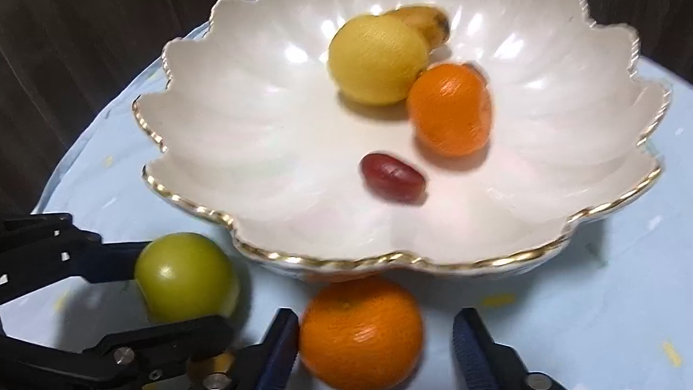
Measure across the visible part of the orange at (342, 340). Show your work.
True size ≈ 4.3 cm
Endpoints: (299, 348), (422, 326)
Size in pixels = √((422 - 299)² + (348 - 326)²) = 125 px
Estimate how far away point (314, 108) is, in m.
0.206
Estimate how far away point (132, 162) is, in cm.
20.3
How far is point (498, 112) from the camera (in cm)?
19.3
